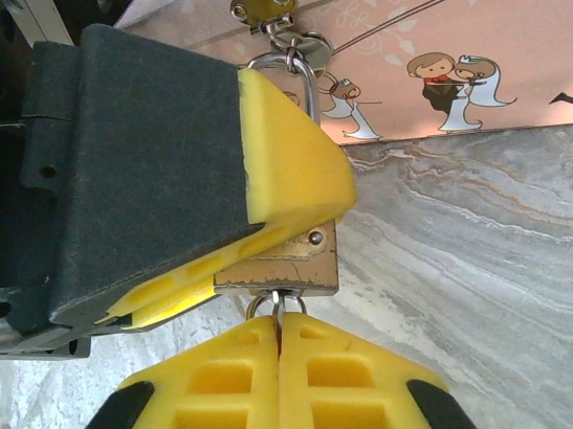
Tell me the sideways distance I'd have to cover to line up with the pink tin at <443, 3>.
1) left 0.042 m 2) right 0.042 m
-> 2
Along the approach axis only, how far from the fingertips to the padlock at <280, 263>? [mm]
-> 6 mm
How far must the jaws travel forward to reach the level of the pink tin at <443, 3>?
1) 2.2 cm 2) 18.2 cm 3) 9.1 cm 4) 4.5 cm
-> 4
